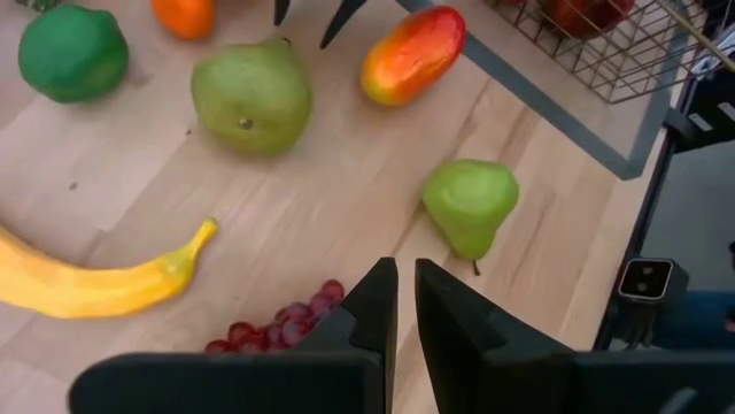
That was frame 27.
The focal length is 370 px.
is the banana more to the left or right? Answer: left
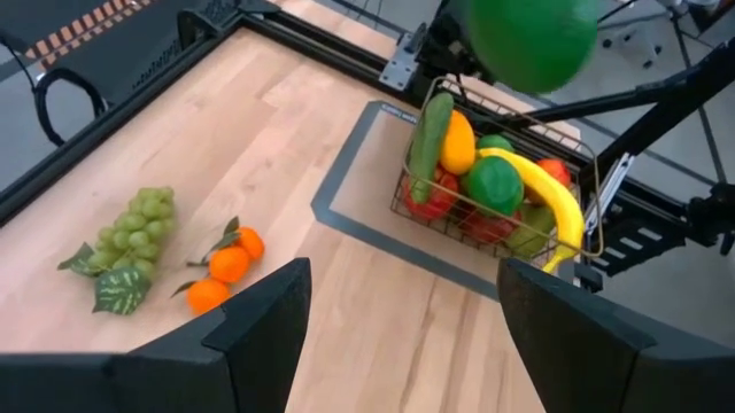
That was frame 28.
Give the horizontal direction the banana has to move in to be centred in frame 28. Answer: left
